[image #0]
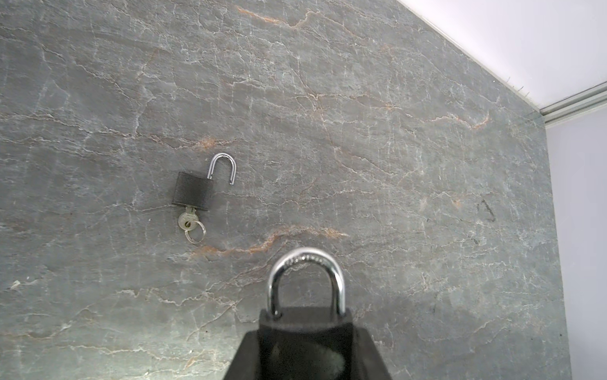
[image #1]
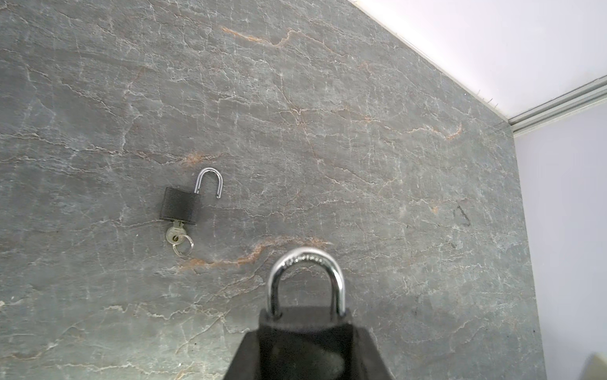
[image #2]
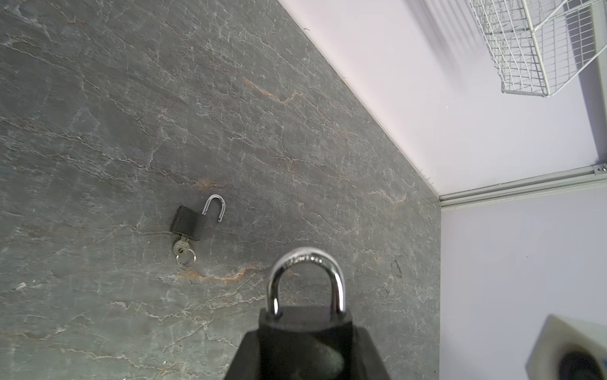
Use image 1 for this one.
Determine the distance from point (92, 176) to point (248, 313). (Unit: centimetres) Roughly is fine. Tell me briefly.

The segment joining point (92, 176) and point (248, 313) has a length of 18 cm.

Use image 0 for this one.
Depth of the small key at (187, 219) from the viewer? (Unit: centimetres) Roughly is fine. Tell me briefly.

The camera is separated from the small key at (187, 219) by 24 cm.

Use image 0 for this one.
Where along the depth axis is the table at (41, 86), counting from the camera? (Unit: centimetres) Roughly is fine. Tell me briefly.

In camera coordinates, the table at (41, 86) has a depth of 22 cm.

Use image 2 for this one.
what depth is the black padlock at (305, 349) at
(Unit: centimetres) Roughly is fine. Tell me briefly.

The estimated depth of the black padlock at (305, 349) from the camera is 8 cm.

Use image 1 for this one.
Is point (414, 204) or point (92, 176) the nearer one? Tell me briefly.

Looking at point (414, 204) and point (92, 176), what sits nearer the lens is point (92, 176).

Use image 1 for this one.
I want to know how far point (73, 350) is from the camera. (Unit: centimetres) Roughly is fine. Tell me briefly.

Point (73, 350) appears at a camera distance of 20 cm.

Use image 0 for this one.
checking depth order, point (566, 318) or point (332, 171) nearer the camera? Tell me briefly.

Measured from the camera, the closer of point (566, 318) and point (332, 171) is point (332, 171).

